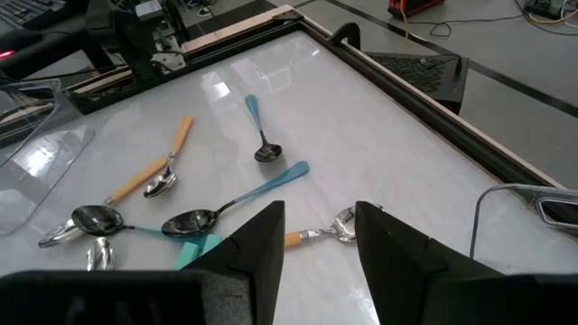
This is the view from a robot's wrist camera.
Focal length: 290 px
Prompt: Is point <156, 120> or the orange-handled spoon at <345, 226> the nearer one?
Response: orange-handled spoon at <345, 226>

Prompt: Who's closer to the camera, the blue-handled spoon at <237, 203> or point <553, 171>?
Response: blue-handled spoon at <237, 203>

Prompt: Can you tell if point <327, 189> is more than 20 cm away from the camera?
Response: Yes.

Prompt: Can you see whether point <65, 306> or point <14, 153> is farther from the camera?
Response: point <14, 153>

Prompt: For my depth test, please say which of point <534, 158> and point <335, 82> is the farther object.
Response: point <534, 158>

